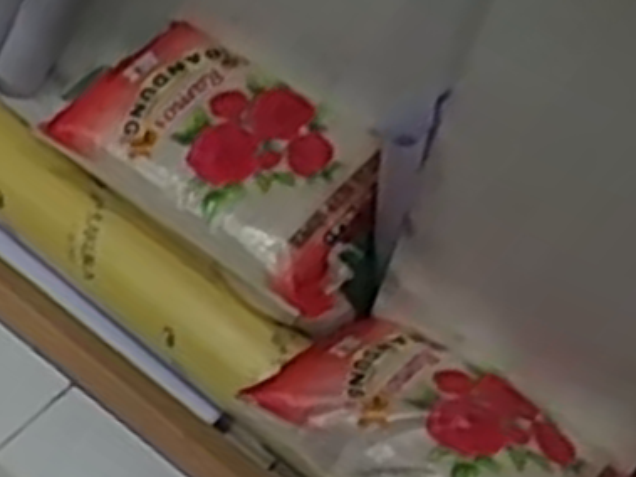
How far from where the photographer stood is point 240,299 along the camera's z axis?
181.8 centimetres

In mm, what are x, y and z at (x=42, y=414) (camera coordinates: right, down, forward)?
(-401, 257, 1814)

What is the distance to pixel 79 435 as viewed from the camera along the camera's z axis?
1.80m

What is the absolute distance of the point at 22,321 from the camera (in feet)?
6.27

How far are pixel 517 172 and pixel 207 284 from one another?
0.46 metres

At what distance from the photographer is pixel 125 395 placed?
72.84 inches

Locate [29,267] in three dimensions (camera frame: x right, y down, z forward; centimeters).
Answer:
(-44.5, 4.5, 192.1)

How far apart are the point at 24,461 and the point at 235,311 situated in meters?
0.37

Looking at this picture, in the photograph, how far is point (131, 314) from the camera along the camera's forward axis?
1.87m

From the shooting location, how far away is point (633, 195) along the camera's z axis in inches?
67.63

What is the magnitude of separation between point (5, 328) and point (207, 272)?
0.34 meters

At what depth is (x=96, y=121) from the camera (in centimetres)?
181.5

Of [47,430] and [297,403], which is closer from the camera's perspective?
[297,403]

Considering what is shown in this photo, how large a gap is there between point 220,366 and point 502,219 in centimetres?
44.2

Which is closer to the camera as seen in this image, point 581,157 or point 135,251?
point 581,157

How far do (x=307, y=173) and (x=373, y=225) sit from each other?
11.6cm

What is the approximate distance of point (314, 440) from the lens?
1619 millimetres

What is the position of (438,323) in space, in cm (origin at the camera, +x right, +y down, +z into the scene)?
(16.3, 11.7, 178.2)

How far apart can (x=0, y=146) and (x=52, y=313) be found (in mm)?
277

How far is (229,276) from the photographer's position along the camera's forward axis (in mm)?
1798
